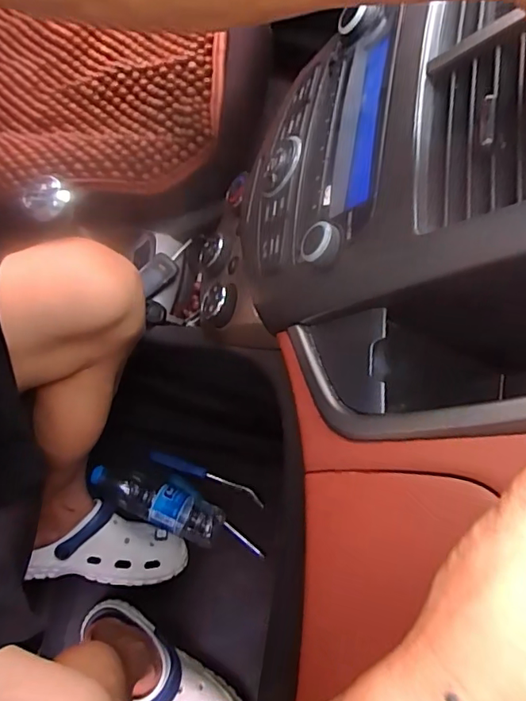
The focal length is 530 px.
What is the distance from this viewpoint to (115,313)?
49.4cm

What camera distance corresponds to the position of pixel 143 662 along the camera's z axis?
23.04 inches

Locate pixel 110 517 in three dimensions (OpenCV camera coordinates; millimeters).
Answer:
(-214, 234, 708)

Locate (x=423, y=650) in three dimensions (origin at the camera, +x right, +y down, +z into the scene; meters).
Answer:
(0.042, 0.080, 0.140)

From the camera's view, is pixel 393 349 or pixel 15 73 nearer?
pixel 393 349

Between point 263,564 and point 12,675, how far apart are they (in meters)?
0.49

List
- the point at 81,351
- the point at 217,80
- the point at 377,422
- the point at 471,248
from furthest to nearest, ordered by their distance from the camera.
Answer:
the point at 217,80 → the point at 81,351 → the point at 377,422 → the point at 471,248

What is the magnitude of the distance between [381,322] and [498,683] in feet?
0.69

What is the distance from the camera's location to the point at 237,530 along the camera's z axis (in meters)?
0.81

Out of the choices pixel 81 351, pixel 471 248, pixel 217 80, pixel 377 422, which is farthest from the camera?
pixel 217 80

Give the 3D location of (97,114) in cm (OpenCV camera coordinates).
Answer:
(-21.7, -30.4, 69.3)

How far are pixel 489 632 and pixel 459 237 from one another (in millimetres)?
186

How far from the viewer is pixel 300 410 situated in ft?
1.14

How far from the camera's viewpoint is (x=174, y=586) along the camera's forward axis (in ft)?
2.54

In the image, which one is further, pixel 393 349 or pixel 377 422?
pixel 393 349

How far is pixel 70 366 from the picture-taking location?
518mm

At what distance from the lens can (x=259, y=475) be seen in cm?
80.1

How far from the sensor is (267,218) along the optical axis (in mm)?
399

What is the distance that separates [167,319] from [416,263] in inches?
14.97

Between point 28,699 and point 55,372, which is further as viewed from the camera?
point 55,372

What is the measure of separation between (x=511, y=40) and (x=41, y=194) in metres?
0.39

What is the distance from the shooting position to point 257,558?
0.79m
